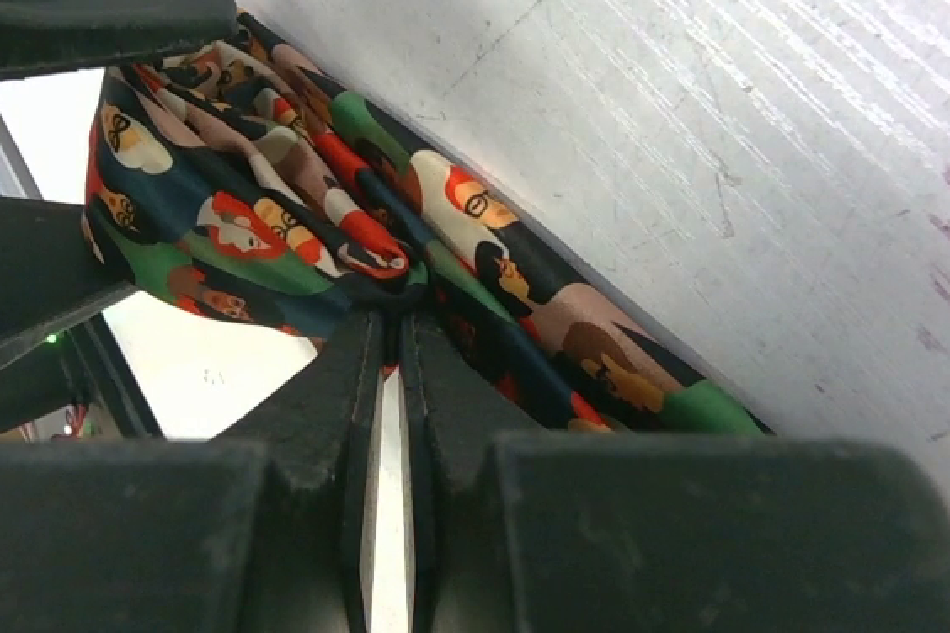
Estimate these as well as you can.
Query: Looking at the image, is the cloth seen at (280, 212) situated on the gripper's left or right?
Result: left
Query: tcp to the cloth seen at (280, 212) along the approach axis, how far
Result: about 1.0cm
